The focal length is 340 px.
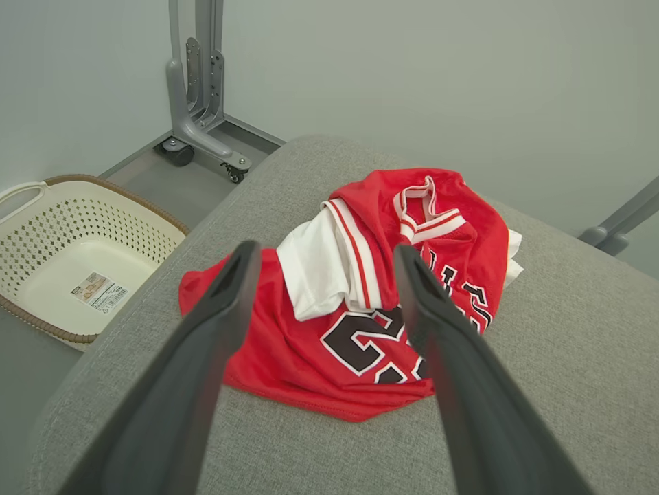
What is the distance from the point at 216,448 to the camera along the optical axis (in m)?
0.207

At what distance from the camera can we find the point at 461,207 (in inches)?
14.20

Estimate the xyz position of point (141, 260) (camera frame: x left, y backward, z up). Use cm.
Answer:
(35.3, -61.0, -2.5)

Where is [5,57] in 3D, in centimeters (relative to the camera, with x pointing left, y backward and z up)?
(42.2, -38.9, 24.7)

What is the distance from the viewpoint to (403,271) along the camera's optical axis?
0.093m

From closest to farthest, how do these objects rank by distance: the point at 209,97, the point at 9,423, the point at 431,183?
the point at 431,183 < the point at 9,423 < the point at 209,97

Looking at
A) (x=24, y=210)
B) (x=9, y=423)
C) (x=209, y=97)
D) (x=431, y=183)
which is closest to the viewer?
(x=431, y=183)

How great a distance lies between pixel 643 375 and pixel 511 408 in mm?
379

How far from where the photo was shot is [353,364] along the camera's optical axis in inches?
9.34

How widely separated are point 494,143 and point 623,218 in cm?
30.7

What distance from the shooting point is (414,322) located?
0.082 meters

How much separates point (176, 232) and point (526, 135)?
0.668 metres

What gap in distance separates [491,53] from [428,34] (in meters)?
0.115

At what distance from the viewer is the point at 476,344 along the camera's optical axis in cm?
7.0

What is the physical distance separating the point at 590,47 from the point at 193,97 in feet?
2.646

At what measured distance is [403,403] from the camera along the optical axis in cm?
24.0

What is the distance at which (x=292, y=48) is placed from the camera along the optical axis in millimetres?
680

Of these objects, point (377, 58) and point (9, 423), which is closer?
point (9, 423)

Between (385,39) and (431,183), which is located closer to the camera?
(431,183)

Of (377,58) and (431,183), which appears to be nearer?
(431,183)

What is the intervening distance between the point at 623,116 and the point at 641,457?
55.2 centimetres

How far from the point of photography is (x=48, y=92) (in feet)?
1.521

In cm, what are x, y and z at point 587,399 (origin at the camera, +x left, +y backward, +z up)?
(-21.6, -28.3, -12.7)
